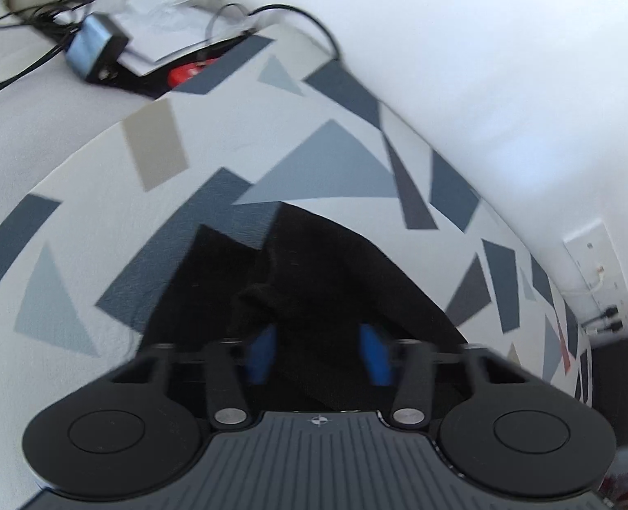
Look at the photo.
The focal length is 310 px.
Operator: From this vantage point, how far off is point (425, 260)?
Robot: 28.0 cm
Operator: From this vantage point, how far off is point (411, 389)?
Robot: 7.0 cm
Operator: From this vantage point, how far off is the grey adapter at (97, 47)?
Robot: 18.1 cm
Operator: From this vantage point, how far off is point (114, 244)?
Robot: 15.4 cm
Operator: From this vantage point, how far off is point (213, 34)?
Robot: 28.0 cm
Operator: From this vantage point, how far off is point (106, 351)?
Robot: 13.1 cm
